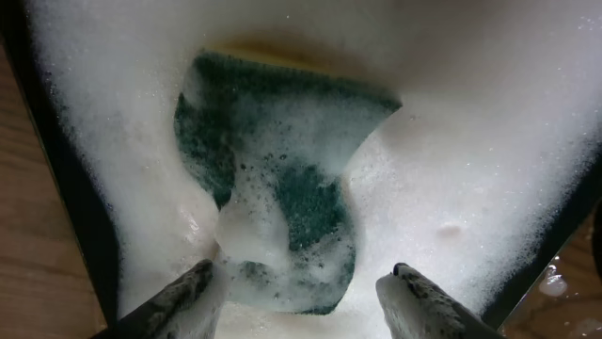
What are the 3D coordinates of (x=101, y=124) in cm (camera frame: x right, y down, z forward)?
(-7.2, -1.6, 10.9)

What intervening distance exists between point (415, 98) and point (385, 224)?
0.056 m

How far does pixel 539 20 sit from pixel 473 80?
0.024 metres

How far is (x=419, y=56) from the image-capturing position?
0.099 metres

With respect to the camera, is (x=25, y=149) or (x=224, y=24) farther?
(x=25, y=149)

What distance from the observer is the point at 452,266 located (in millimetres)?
150

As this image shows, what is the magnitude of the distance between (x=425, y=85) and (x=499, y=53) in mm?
25

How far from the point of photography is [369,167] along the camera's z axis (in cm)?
11.9

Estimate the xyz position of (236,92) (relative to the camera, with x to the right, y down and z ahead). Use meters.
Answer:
(-0.020, -0.023, 0.090)

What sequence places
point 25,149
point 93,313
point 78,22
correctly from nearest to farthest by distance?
point 78,22
point 25,149
point 93,313

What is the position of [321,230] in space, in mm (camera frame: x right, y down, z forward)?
(7, 23, 117)

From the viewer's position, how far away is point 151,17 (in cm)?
9.0

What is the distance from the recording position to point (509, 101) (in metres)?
0.109

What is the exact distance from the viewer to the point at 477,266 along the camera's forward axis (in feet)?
0.489

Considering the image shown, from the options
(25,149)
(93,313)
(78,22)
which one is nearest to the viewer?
(78,22)

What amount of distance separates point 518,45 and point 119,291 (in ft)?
0.639

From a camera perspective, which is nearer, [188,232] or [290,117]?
[290,117]

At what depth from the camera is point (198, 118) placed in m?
0.097

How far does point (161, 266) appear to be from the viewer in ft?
0.467

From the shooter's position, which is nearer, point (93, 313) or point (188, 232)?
point (188, 232)

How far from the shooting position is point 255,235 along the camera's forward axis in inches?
4.32

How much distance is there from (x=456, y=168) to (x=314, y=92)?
0.068 m

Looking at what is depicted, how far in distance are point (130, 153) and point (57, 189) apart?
7.2cm
